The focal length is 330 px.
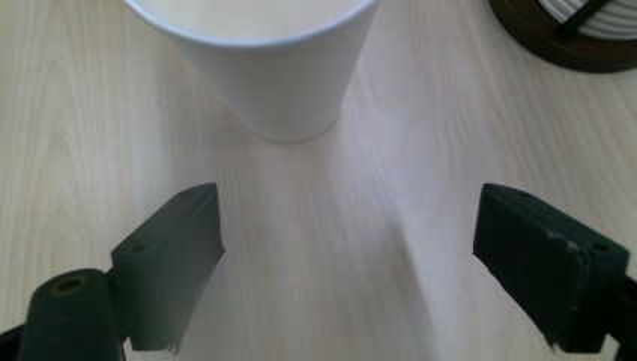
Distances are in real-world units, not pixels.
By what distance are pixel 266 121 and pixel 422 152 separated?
7.8 cm

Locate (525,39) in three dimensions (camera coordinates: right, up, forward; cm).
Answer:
(10.6, 7.2, 16.7)

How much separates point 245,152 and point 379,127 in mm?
67

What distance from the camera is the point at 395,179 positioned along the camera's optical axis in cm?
15.4

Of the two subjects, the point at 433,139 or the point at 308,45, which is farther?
the point at 433,139

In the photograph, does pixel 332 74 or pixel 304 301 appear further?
pixel 304 301

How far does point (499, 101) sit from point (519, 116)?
0.012 m

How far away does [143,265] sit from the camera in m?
0.062

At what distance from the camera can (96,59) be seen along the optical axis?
0.564ft

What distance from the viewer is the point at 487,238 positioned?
0.088m

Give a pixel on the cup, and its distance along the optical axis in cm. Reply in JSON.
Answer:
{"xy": [263, 63], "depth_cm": 7.9}

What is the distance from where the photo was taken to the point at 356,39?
0.278 ft

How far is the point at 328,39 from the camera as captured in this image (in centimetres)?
7.7

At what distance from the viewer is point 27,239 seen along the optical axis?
0.489 ft

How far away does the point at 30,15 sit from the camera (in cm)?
17.9

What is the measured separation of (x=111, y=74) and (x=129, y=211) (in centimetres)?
7.5

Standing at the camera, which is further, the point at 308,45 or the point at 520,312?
the point at 520,312

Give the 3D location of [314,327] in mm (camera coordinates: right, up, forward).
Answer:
(-1, -63, 140)
